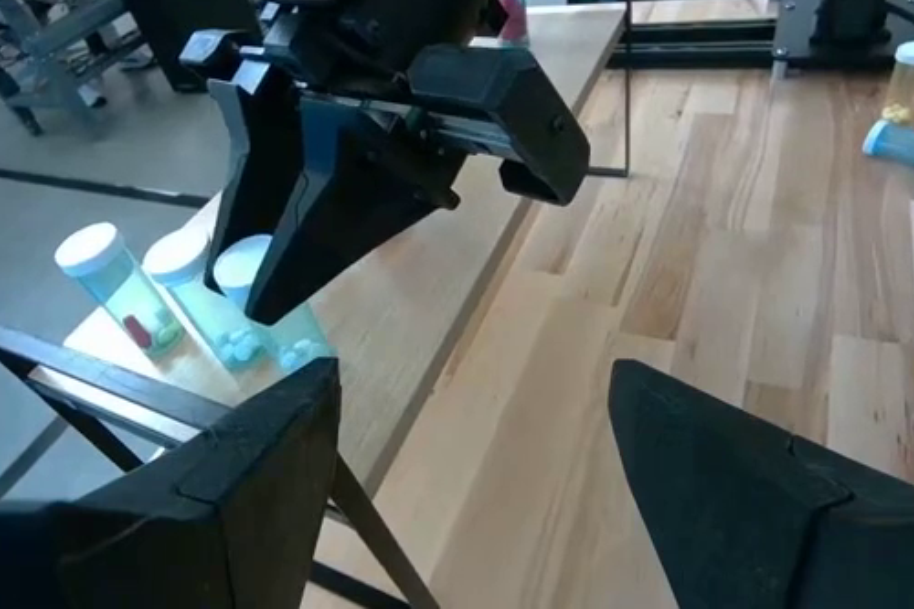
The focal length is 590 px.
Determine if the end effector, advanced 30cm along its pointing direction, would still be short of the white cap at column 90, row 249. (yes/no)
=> no
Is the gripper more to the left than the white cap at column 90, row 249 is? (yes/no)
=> no
